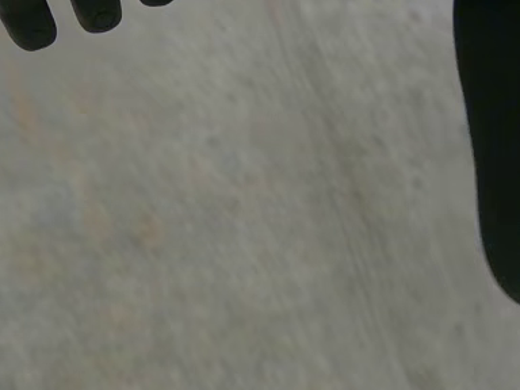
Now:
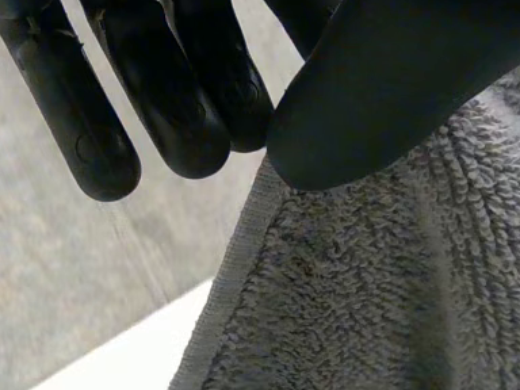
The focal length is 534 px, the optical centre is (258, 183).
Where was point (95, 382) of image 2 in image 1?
out of view
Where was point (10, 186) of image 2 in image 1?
[303, 324]
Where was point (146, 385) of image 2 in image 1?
out of view
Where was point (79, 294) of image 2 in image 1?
out of view
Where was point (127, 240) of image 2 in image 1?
out of view
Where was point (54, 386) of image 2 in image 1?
out of view
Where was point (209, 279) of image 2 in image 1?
out of view
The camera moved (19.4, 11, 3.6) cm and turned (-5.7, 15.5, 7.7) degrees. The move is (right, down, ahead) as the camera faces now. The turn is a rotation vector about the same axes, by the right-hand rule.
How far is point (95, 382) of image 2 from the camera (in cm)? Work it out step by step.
Same point in image 1: out of view, so can't triangulate
Depth by eye ≈ 56.9 cm
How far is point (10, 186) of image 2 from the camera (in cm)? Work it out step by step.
Same point in image 1: (303, 324)
Lens distortion: small
With the camera's turn undone = (303, 324) rotated by (5.7, -15.5, -7.7) degrees = (173, 272)
Disparity in x = 173 - 10 = 163 px
Pixels from centre = 173 - 258 = -85 px
Depth = (focal length * move right - pixels from centre * move ahead) / disparity = (534 * 19.4 - (-85) * 3.6) / 163 = (10359.6 - (-306)) / 163 = 10665.6 / 163 = 65.4 cm
